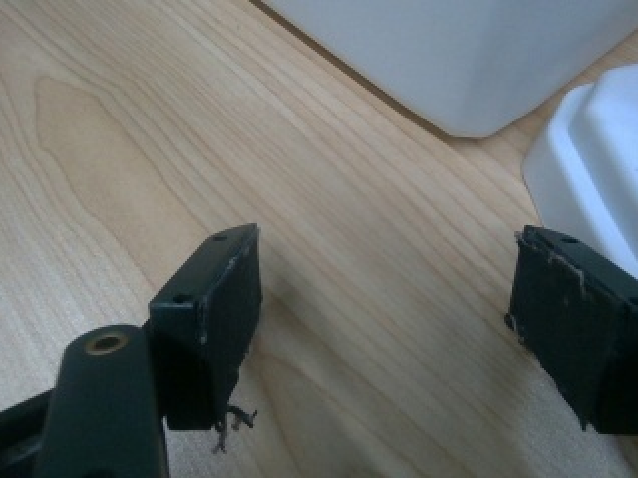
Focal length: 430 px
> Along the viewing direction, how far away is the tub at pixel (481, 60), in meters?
Its depth is about 0.101 m.
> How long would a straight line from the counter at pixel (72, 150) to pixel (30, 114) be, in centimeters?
The distance is about 2.4 cm.
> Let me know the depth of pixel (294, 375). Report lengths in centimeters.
Roughly 10.0 cm.
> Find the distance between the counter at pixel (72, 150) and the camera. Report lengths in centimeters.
13.7 cm.
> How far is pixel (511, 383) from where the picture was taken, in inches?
3.8 in, roughly.
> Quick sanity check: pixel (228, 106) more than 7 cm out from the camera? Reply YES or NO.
YES
